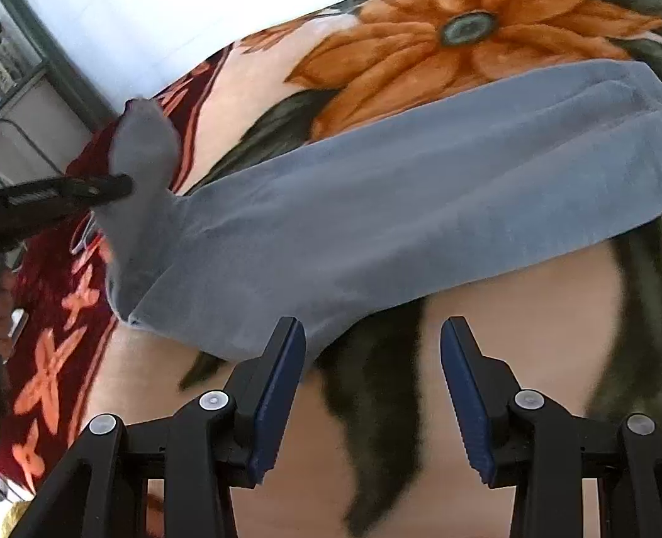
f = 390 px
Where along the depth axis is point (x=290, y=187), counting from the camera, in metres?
0.329
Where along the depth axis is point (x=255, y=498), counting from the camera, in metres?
0.201
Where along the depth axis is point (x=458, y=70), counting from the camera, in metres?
0.359
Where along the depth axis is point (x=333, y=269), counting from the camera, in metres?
0.237
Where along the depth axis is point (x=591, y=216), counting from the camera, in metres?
0.162
